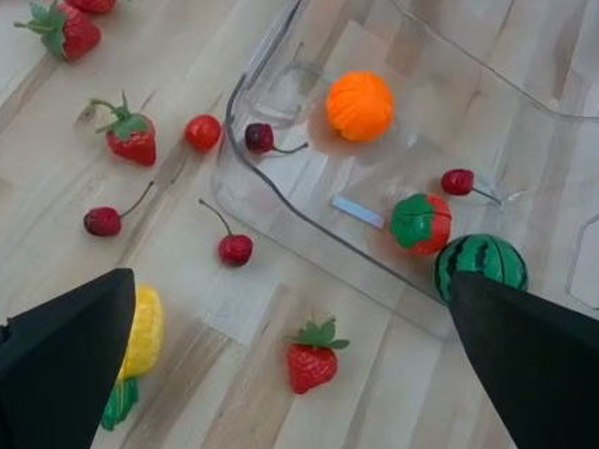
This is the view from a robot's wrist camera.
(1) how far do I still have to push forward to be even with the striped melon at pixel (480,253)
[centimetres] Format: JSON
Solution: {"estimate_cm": 18.5}
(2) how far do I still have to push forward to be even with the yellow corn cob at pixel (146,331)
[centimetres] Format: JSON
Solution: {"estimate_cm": 12.0}
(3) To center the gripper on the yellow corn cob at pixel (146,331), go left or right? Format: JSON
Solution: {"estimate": "left"}
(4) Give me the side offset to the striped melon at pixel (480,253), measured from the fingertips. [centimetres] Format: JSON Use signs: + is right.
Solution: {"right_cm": 14.5}
